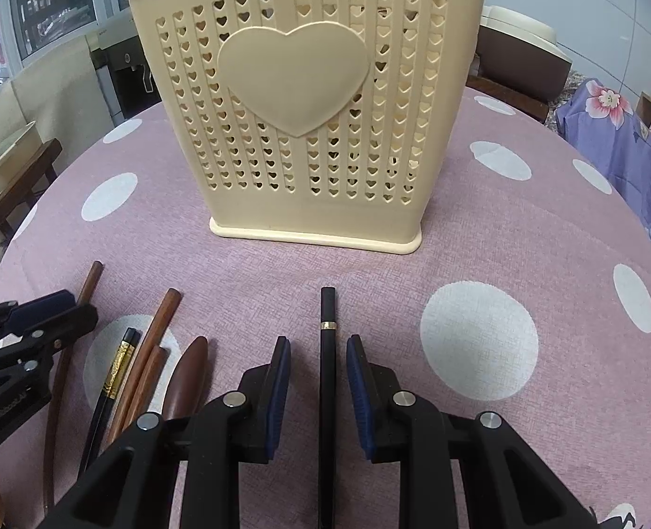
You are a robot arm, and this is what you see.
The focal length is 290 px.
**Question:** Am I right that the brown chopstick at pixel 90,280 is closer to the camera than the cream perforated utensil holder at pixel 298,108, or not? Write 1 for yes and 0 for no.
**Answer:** 0

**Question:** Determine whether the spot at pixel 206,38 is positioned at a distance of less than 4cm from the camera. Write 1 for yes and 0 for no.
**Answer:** 0

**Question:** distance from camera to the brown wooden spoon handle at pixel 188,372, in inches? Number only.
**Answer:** 4.3

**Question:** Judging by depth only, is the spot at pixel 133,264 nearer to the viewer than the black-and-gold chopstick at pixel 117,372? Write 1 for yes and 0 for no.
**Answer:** 0

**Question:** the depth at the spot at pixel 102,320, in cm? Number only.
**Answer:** 13.5

